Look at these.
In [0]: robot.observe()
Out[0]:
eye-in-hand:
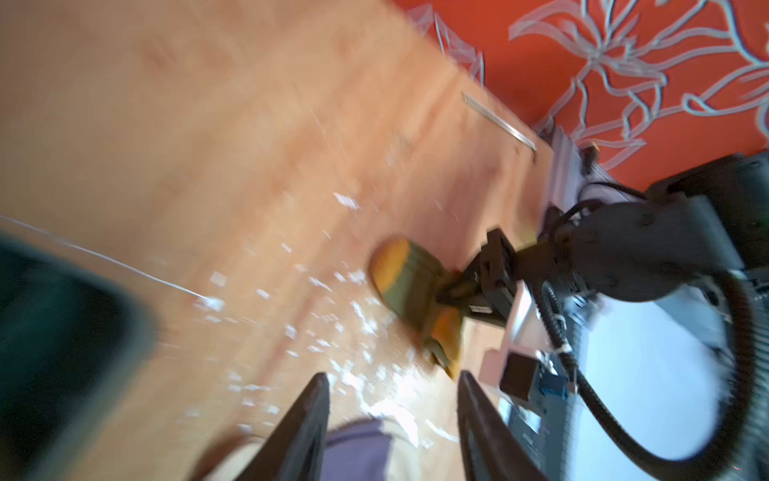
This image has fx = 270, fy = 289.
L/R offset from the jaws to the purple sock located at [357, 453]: 30 millimeters left
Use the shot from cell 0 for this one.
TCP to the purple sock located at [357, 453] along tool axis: 80 millimeters
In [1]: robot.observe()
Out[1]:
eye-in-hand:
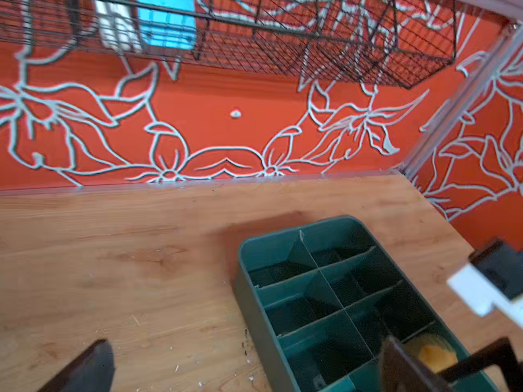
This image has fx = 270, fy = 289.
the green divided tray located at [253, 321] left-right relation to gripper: right
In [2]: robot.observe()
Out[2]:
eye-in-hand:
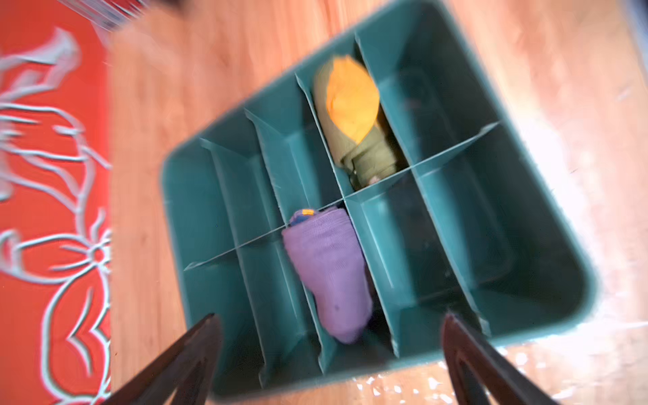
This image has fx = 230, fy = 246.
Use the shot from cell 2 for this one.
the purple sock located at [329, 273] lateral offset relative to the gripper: 2 millimeters right
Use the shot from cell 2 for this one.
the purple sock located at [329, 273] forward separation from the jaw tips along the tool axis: 67 millimeters
